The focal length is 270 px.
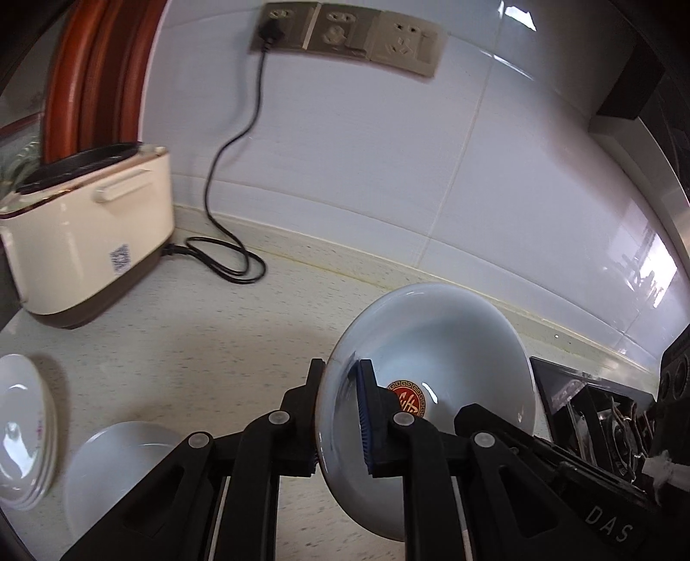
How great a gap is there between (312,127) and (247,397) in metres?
0.334

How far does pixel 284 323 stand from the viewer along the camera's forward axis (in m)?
0.302

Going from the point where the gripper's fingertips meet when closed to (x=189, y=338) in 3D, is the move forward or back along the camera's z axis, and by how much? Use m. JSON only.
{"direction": "forward", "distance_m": 0.115}

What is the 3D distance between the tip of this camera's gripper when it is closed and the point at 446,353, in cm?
5.5

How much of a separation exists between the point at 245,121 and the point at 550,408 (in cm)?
60.7

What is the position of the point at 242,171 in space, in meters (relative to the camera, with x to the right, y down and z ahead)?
(-0.149, -0.191, 0.354)

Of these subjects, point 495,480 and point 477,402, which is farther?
point 477,402

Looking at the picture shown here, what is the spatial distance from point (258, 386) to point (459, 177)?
1.158ft

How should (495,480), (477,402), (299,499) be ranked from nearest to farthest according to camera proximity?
1. (495,480)
2. (477,402)
3. (299,499)

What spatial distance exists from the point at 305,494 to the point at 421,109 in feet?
1.397

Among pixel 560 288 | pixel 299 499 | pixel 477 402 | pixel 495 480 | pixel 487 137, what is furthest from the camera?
pixel 560 288

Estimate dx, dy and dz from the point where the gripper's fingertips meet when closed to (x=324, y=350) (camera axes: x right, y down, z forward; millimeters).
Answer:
(-16, 23, 153)

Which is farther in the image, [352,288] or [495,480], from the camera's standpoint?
[352,288]

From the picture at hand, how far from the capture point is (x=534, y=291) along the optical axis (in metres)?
0.377

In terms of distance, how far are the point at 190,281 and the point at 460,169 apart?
0.394 m

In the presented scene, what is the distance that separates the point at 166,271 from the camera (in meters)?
0.315

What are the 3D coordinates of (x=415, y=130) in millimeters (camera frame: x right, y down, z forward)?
(99, -217, 286)

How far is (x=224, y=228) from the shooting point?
1.287 ft

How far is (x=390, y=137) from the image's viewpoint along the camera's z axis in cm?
29.8

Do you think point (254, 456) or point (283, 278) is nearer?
point (254, 456)

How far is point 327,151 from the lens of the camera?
12.70 inches

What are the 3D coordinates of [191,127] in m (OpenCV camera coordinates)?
(-0.242, -0.275, 0.317)

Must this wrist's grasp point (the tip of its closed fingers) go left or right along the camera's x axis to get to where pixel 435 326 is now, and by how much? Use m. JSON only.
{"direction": "right", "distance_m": 0.046}

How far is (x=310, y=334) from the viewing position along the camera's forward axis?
298 mm

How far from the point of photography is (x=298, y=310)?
32.5 centimetres

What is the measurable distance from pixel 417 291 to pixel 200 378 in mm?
209

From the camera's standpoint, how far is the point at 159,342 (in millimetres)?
230
